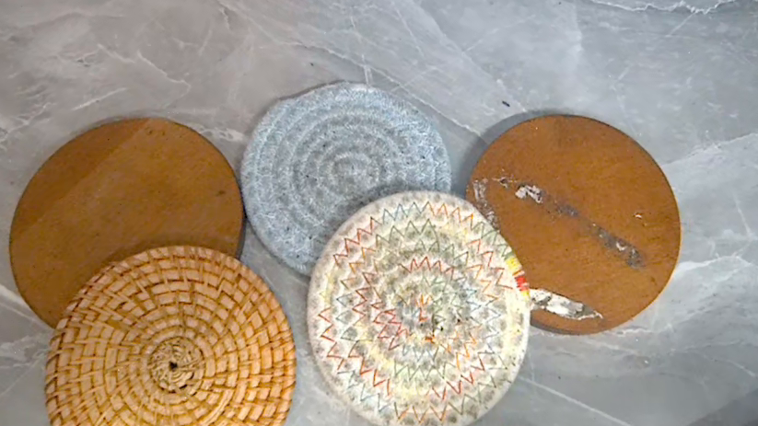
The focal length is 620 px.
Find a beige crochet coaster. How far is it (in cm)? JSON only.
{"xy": [419, 311], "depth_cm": 30.1}
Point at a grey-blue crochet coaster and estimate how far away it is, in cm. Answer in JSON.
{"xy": [344, 163], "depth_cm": 32.5}
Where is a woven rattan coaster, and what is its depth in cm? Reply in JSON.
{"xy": [170, 373], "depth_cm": 28.1}
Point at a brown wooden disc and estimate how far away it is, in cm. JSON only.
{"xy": [122, 200], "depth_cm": 30.8}
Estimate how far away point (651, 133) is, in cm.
34.0
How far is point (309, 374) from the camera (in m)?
0.296
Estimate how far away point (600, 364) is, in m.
0.301
